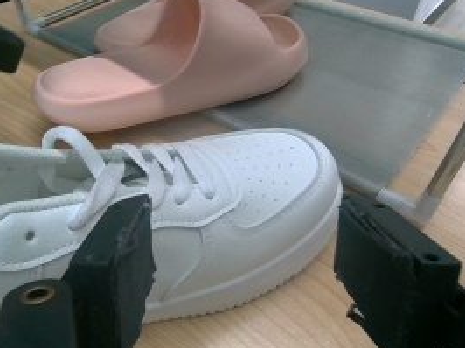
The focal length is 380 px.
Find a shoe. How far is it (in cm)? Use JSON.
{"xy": [222, 55], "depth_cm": 30.2}
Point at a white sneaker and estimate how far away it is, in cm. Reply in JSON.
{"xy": [242, 187], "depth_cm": 19.0}
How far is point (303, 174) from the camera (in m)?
0.21
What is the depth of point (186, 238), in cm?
17.2
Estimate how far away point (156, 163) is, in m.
0.18
